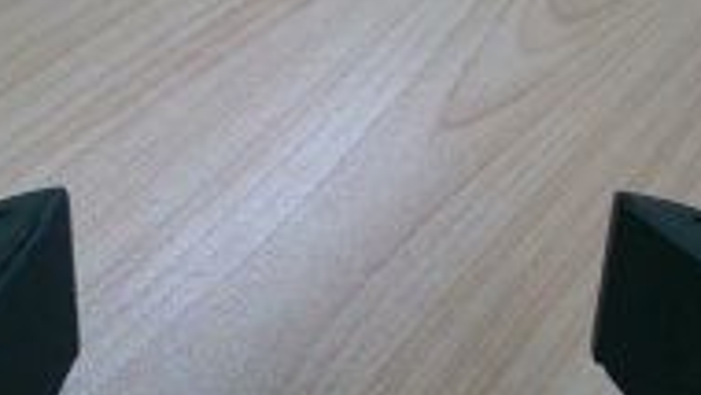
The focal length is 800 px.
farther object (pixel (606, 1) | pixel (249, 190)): Pixel (606, 1).
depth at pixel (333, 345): 139 mm.
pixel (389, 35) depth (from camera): 185 mm.
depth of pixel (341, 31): 184 mm.
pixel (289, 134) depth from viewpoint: 165 mm.
